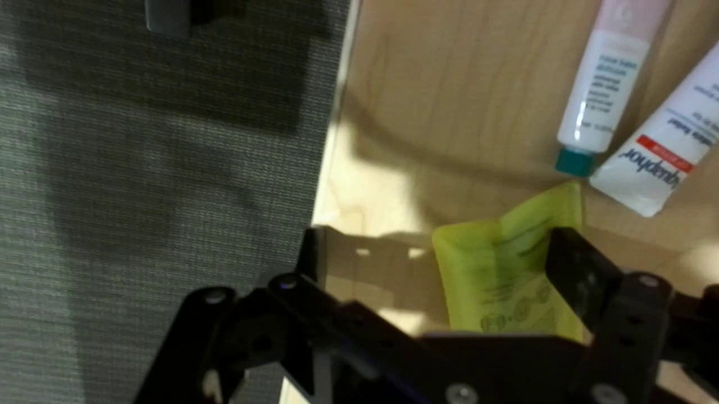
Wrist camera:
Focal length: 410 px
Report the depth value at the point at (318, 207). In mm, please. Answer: 155 mm.
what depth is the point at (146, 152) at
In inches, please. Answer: 37 in.
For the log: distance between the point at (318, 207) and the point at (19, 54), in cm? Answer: 100 cm.
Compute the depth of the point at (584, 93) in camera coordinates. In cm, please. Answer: 13 cm.
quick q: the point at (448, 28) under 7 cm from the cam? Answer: No.
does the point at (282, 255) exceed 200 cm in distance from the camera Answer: No.
